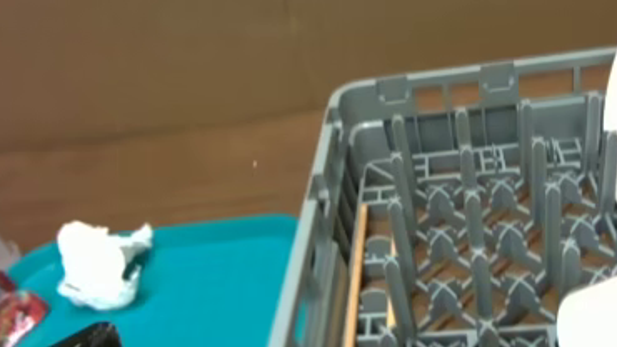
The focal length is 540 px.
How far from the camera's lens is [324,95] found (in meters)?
0.67

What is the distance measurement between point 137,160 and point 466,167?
41.8cm

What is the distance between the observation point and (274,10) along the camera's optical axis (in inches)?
24.24

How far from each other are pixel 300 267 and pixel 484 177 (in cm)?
22.5

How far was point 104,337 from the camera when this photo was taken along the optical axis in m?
0.10

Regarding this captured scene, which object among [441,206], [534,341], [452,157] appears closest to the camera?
[534,341]

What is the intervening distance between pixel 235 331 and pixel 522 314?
8.42 inches

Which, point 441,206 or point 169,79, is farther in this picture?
point 169,79

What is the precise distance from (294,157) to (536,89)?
267 millimetres

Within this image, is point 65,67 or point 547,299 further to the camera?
point 65,67

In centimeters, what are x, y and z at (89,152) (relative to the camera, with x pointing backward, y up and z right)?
(-74.2, 2.8, -28.0)

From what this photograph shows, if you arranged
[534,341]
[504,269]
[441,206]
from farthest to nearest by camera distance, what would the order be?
[441,206], [504,269], [534,341]

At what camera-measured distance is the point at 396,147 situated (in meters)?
0.49

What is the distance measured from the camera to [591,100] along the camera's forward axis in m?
0.40

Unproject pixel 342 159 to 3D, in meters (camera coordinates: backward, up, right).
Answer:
(-0.464, 0.012, 0.031)

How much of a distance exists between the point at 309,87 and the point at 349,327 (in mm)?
363

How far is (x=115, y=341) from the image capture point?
100mm

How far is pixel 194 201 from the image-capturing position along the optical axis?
59.1 cm

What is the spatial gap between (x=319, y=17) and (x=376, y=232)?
0.902 feet

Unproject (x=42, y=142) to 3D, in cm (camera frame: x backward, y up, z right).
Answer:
(-77.7, 4.2, -35.3)

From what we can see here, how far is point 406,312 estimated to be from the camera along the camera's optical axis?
34.5cm

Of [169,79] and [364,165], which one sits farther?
[169,79]

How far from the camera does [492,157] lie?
0.49 m
